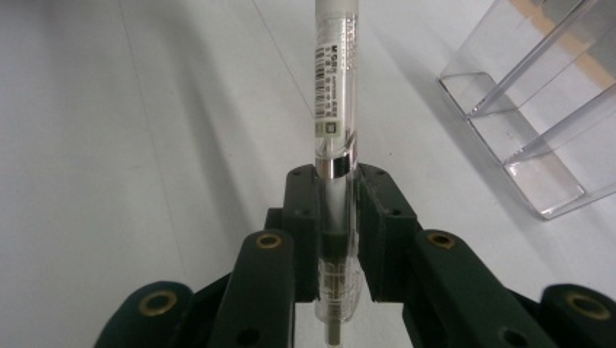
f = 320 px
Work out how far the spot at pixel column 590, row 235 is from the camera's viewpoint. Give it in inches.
7.9 in.
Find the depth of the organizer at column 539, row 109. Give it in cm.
18.1 cm.
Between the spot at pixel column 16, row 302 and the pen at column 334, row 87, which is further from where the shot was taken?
The spot at pixel column 16, row 302.
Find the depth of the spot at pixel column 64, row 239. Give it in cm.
12.9 cm.
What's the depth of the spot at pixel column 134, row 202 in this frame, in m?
0.143 m.
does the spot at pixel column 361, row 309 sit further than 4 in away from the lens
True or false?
True.
